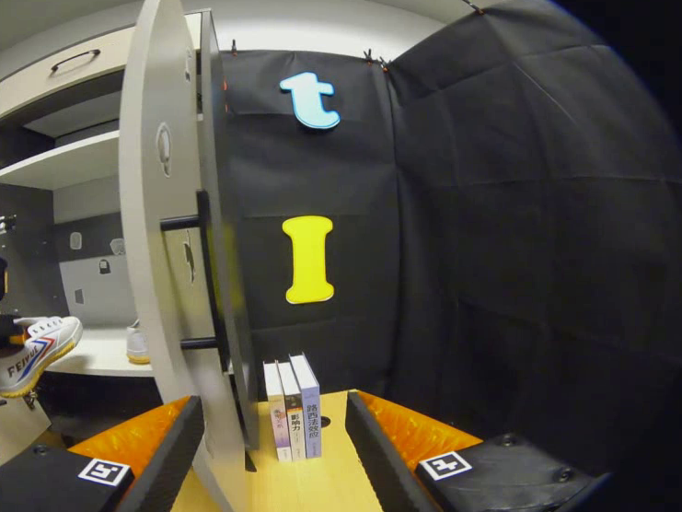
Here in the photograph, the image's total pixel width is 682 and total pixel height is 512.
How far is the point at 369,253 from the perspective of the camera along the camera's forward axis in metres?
1.076

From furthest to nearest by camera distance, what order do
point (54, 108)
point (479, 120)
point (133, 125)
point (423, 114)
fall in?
point (423, 114)
point (479, 120)
point (54, 108)
point (133, 125)

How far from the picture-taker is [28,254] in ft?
1.270

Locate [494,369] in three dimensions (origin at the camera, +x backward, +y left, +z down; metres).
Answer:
(-0.724, -0.472, 0.356)

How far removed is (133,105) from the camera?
13.2 cm

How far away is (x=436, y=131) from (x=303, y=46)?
2.242 feet

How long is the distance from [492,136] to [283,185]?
0.686m

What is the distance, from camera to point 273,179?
0.928m

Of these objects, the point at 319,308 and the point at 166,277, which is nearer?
the point at 166,277

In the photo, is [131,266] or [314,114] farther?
[314,114]

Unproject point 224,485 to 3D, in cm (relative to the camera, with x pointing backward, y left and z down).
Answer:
(-20.6, 10.3, 28.0)

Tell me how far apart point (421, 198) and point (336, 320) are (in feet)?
1.897

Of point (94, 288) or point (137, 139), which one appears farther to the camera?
point (94, 288)

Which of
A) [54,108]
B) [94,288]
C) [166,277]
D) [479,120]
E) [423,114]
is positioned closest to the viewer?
[166,277]

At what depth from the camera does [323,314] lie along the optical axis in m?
1.037

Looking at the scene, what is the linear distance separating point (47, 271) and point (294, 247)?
767mm

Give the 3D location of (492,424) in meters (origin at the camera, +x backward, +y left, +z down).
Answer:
(-0.681, -0.511, 0.556)

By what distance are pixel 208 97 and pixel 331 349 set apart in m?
0.990

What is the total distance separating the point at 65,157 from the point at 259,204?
63.0 cm

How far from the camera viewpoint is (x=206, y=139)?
14.42 inches

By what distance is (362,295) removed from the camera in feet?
3.556

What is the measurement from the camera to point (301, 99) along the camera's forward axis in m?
0.922

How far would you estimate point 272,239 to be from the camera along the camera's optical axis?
946 mm
